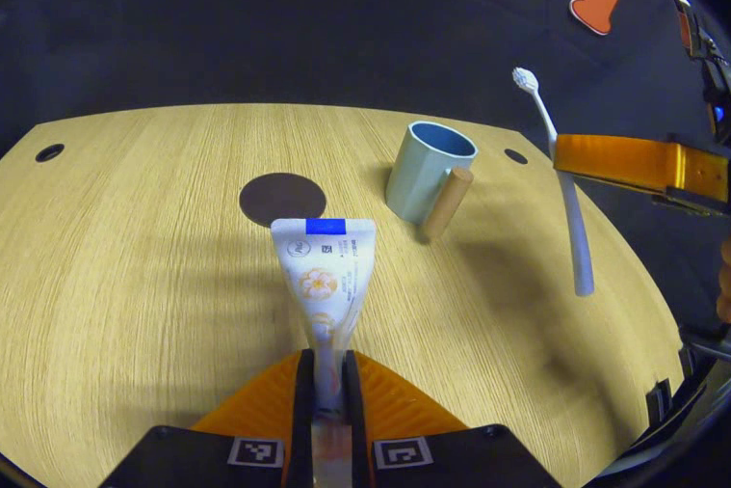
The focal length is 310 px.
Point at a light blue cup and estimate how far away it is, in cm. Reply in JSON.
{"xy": [429, 170], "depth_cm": 27.6}
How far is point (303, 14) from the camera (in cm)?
34.8
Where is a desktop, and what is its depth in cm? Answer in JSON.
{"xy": [96, 305], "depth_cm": 19.5}
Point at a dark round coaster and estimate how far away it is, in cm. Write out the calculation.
Position in the image: (282, 198)
Endpoints: (240, 206), (322, 189)
Span in pixels = sqrt((322 - 240)^2 + (206 - 189)^2) = 84 px
Physical span ≈ 9.2 cm
Distance = focal length * physical span / span in pixels = 310 * 9.2 / 84 = 34.0 cm
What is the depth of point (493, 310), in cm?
25.8
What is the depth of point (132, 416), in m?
0.14
